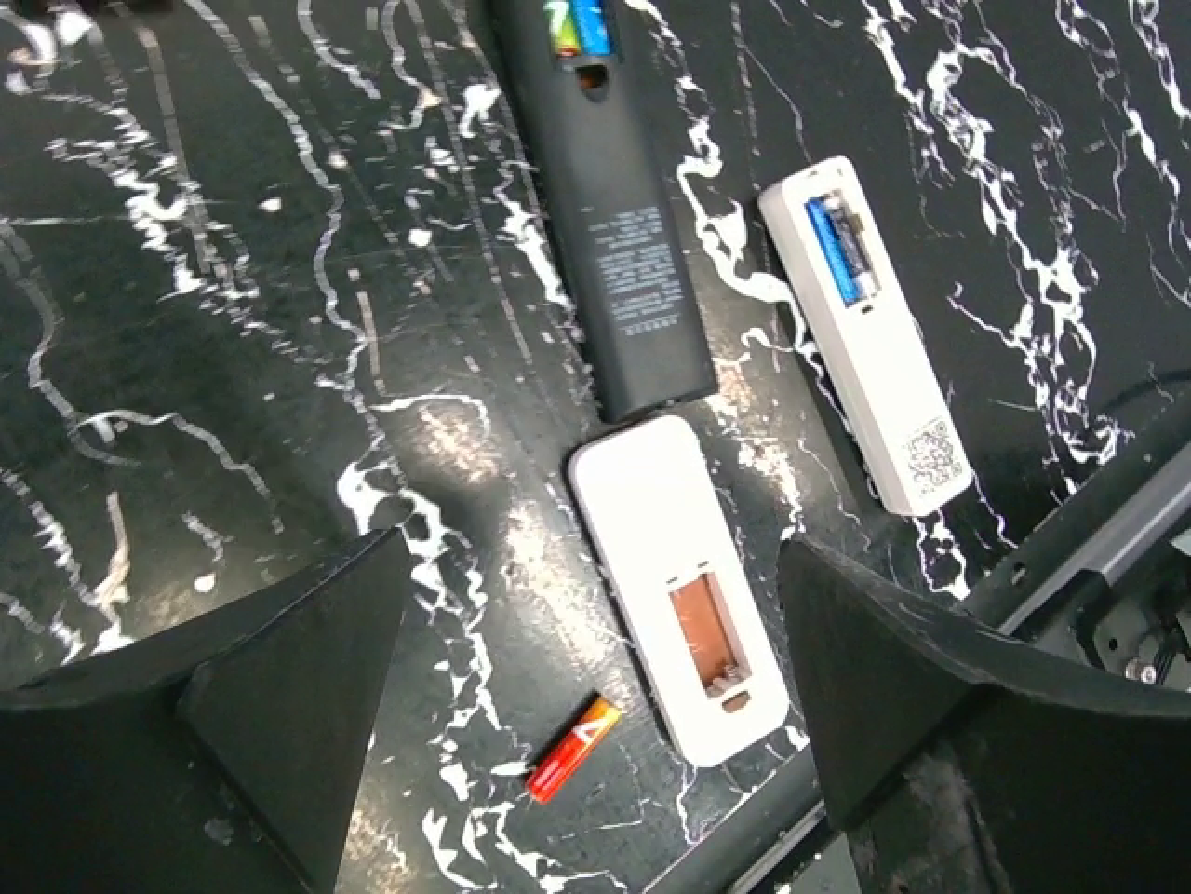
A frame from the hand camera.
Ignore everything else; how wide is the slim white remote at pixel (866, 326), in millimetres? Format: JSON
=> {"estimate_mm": 40}
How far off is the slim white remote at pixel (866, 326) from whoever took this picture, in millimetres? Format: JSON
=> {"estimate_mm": 292}
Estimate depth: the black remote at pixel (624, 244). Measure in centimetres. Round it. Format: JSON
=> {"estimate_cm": 26}
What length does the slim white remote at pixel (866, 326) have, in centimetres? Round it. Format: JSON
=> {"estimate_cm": 15}
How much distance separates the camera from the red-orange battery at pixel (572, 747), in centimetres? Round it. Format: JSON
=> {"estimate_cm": 27}
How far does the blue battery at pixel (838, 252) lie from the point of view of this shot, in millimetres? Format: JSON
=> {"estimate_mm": 289}
